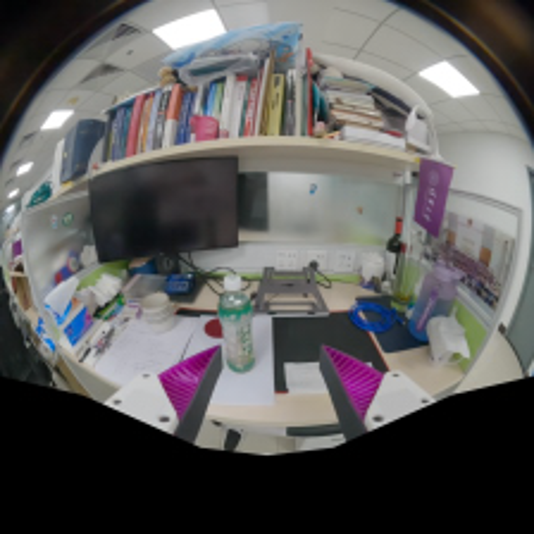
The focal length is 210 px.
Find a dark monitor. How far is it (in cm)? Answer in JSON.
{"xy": [163, 206], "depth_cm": 61.1}
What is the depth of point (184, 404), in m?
0.08
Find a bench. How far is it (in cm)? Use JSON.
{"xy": [301, 408], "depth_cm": 32.1}
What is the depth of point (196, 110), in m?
0.46
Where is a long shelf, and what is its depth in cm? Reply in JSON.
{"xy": [239, 148], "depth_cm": 49.0}
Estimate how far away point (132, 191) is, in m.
0.55
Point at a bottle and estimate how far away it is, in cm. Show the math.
Location: (237, 327)
Edge pixels: (221, 323), (252, 322)
Span in pixels = √((252 − 221)² + (323 − 322)²) = 31 px
Real span ≈ 5.5 cm
Depth = focal length × real span ÷ span in pixels = 210 × 5.5 ÷ 31 = 37.3 cm
